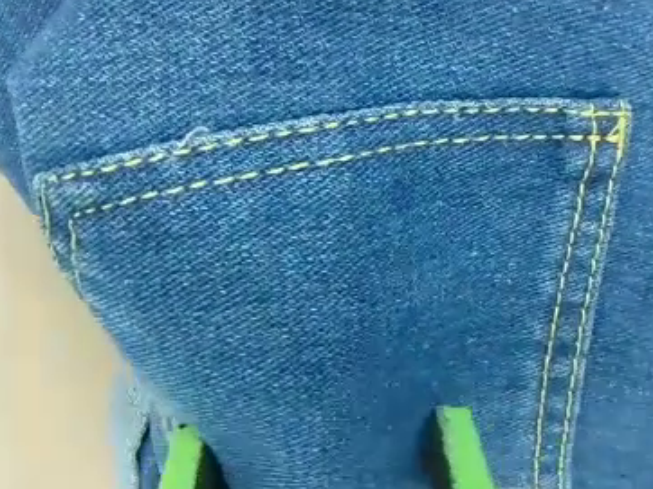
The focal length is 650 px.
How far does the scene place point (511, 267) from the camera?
0.413ft

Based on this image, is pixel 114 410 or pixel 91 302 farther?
pixel 114 410

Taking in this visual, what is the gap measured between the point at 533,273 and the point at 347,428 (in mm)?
48

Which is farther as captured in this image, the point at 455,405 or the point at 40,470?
the point at 40,470

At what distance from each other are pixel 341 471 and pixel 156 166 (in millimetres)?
68

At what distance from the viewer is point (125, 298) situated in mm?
108

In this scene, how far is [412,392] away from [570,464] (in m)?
0.051

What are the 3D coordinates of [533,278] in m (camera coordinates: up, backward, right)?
(-0.007, -0.128, 0.042)

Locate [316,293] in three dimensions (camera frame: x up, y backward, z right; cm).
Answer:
(-0.8, -11.1, -0.2)

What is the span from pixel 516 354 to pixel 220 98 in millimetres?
81

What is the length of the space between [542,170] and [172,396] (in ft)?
0.266

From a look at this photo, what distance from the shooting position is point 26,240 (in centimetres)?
18.3

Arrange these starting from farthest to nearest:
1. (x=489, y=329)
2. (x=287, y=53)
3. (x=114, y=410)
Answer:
1. (x=114, y=410)
2. (x=489, y=329)
3. (x=287, y=53)

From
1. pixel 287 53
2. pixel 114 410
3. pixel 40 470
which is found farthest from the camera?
pixel 40 470

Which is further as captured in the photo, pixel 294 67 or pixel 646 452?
pixel 646 452

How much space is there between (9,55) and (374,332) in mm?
84

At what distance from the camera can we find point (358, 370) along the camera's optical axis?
4.70 inches

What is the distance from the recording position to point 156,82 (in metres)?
0.096

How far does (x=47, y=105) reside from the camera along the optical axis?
96 mm

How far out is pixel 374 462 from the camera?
12.7 cm

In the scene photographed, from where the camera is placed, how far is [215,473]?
12.6 cm

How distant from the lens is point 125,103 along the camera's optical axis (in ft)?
0.317

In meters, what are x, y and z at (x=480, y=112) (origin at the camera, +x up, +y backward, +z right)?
(0.023, -0.109, 0.026)
